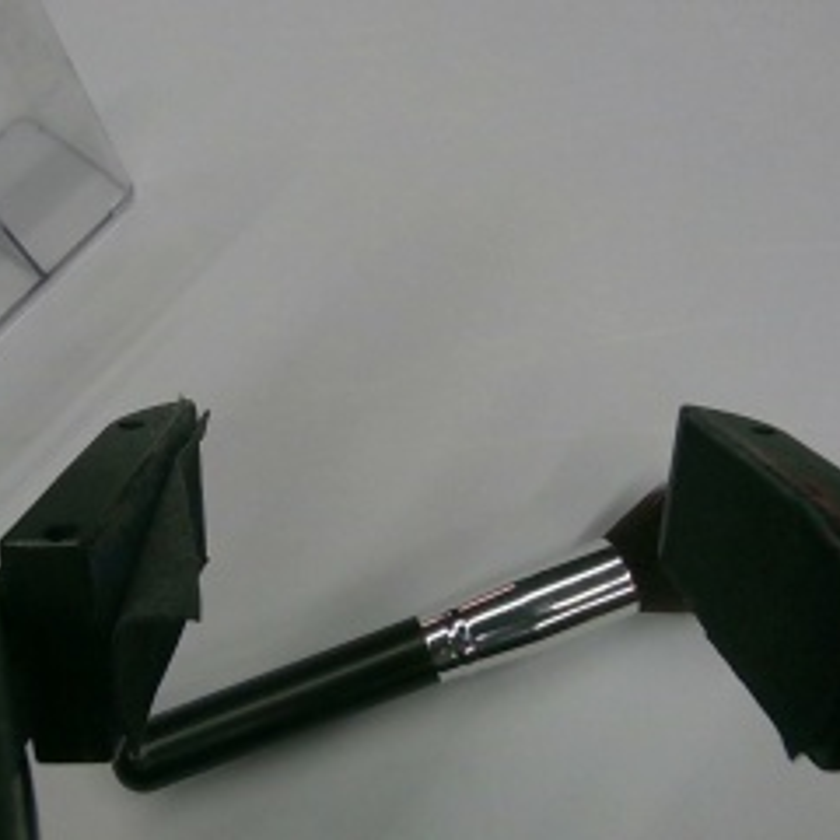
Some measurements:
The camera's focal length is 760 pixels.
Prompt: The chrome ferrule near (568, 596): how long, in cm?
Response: 5.1

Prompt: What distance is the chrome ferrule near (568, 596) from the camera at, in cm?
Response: 18.0

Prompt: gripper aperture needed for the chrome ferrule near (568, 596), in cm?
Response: 1.5

